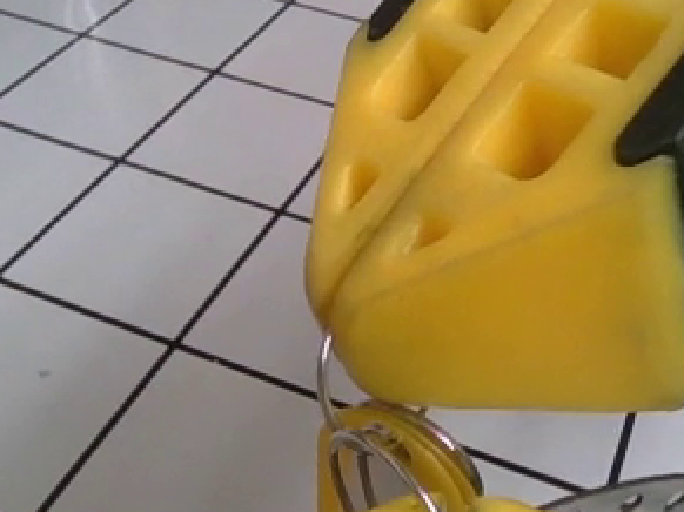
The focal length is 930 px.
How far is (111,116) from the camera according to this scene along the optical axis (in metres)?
0.557

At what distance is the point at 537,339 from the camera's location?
0.095 meters

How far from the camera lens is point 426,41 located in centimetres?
10.9

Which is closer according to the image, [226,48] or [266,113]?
[266,113]

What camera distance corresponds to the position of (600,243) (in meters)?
0.085

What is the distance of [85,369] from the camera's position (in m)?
0.420

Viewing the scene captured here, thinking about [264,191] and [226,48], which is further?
[226,48]

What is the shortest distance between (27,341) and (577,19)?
0.381 metres

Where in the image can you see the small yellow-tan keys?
(334, 477)

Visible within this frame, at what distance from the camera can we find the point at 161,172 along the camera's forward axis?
51.8 cm

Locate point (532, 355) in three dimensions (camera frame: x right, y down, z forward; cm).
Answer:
(2.0, 1.0, 9.6)

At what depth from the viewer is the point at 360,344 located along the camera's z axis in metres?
0.099

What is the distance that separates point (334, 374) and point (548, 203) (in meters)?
0.335

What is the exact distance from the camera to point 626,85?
0.087 m

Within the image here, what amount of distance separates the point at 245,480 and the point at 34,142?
25.8 cm

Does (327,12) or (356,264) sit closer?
(356,264)

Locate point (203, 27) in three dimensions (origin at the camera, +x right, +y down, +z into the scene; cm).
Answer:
(-9.2, -15.5, 63.2)
